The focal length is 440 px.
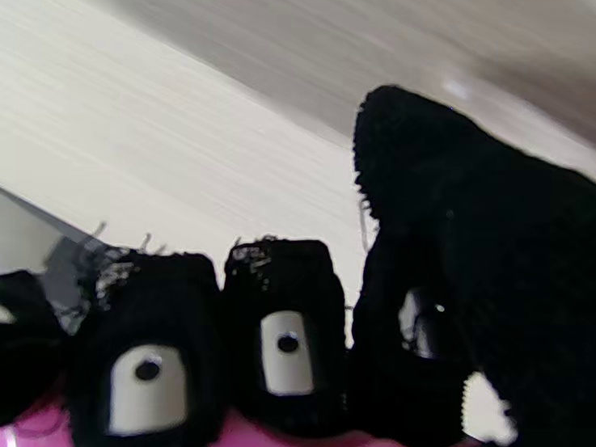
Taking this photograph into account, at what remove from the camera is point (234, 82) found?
4.93 inches

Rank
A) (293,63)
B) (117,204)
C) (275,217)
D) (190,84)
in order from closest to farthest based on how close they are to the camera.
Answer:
1. (293,63)
2. (190,84)
3. (275,217)
4. (117,204)

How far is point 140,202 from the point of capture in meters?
0.248

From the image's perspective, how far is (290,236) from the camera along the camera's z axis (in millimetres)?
202

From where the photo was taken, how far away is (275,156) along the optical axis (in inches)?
5.88

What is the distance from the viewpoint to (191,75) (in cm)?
13.0

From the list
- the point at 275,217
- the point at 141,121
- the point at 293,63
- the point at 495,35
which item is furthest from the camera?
the point at 275,217

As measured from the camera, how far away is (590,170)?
10.3cm

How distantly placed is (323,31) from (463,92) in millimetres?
34

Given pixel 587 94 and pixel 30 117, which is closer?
pixel 587 94

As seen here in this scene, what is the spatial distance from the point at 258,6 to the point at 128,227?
23.7 cm

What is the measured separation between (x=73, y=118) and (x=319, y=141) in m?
0.121

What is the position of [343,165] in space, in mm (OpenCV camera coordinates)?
(14, -18, 139)

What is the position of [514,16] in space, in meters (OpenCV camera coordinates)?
(0.039, -0.037, 0.079)

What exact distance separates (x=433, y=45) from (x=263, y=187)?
0.311 feet

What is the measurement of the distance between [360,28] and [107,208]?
238 mm

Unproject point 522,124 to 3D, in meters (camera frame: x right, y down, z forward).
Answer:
(0.049, -0.022, 0.099)

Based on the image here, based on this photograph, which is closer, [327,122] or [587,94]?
[587,94]

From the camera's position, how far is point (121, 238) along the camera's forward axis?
33.5 centimetres

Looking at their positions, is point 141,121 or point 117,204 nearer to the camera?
point 141,121

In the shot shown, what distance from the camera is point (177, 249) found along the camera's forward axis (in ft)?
0.977

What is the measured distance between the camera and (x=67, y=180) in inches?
10.54

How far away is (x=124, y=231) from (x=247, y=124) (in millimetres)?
206
